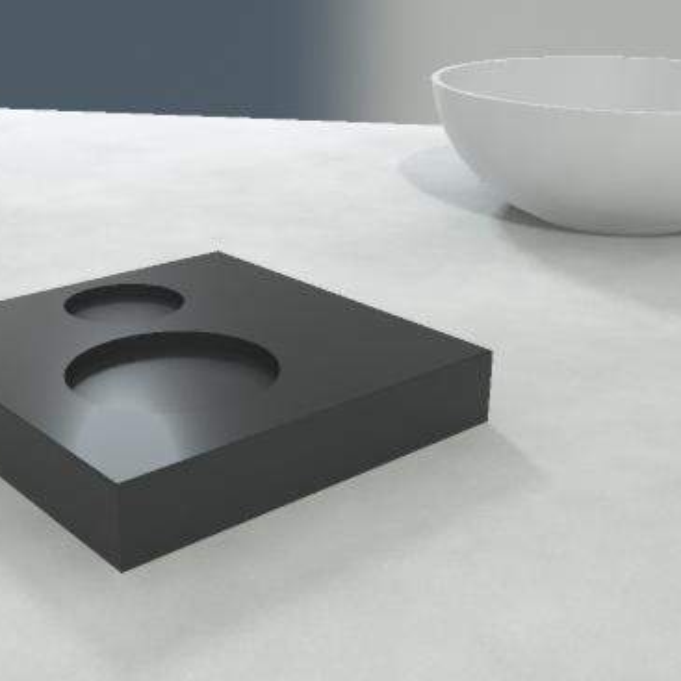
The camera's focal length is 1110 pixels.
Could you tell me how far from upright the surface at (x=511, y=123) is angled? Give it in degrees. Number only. 13
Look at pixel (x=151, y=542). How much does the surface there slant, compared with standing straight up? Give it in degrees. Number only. 0
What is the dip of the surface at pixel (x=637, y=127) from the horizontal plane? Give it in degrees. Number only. 78
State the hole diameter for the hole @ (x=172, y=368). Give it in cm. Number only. 5.0
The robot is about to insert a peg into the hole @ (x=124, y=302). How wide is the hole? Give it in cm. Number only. 3.3
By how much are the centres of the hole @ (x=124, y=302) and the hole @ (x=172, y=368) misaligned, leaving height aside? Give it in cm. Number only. 5.0
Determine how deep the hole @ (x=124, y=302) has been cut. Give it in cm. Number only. 0.4
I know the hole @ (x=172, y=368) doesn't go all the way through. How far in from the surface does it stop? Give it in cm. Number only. 0.5
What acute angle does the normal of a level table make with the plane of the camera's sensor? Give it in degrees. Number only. 21
